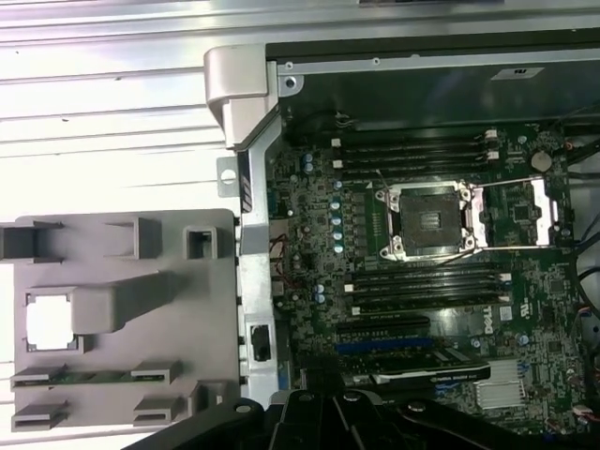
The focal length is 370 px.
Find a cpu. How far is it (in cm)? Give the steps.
Position in the image: (49, 322)
Edge pixels: (48, 295), (50, 349)
Size in the image = √((50 − 48)² + (349 − 295)²) = 54 px
Real size ≈ 5.1 cm
Distance from the camera = focal length × real size / size in the image = 370 × 5.1 / 54 = 34.9 cm
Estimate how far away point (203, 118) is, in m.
0.378
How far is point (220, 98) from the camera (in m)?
0.211
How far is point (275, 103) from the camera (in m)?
0.212
